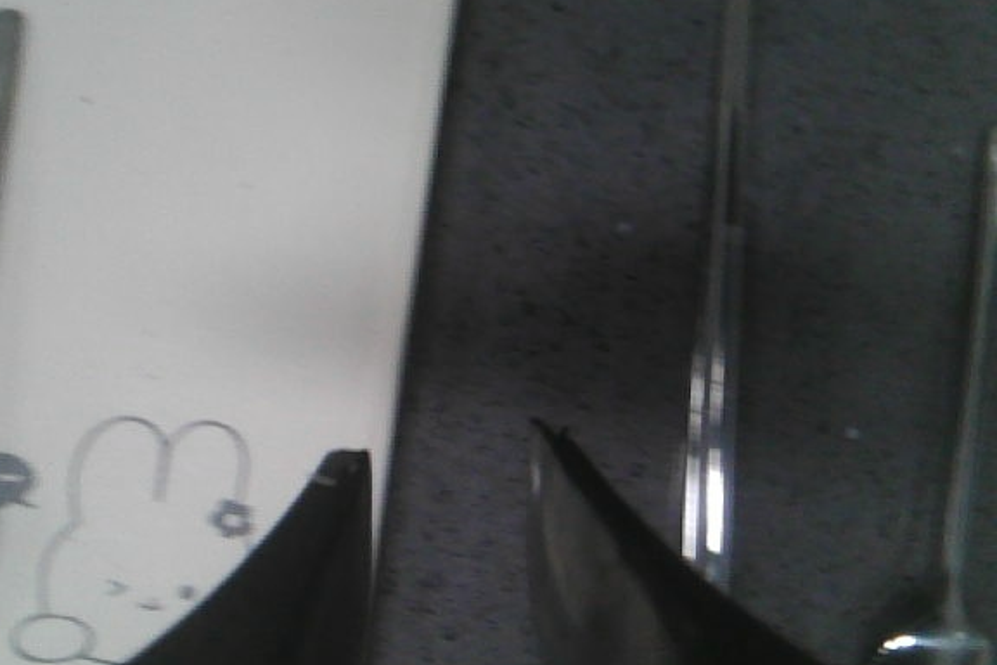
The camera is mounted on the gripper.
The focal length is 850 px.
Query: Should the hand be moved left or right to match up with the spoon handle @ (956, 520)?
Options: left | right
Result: right
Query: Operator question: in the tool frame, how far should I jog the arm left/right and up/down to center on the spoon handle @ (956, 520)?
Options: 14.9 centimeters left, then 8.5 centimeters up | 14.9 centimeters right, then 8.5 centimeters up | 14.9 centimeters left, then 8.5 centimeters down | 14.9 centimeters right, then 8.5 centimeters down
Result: 14.9 centimeters right, then 8.5 centimeters down
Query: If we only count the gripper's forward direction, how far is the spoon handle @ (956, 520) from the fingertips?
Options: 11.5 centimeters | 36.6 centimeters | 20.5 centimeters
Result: 11.5 centimeters
